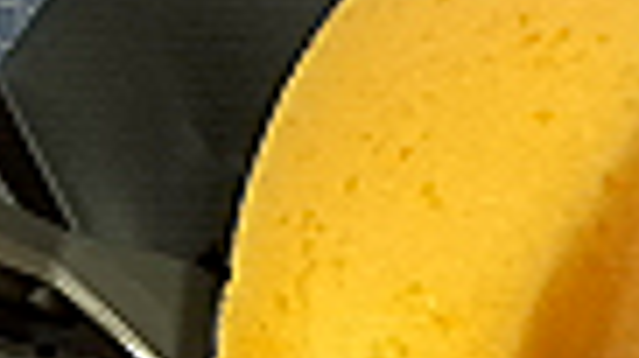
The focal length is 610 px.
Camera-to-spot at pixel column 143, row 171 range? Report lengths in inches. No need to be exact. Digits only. 18
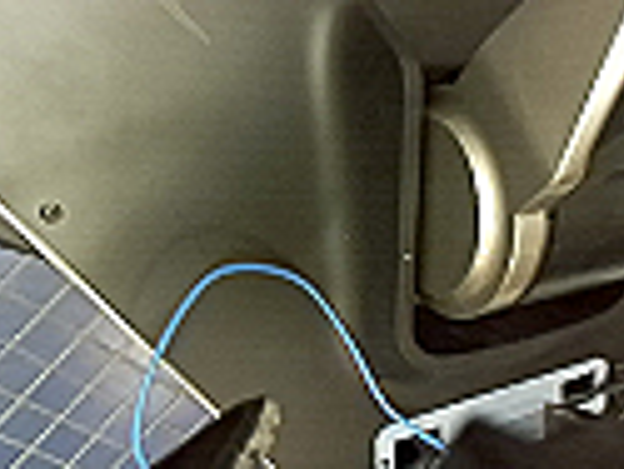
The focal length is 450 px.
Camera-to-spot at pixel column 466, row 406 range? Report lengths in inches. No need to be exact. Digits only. 13
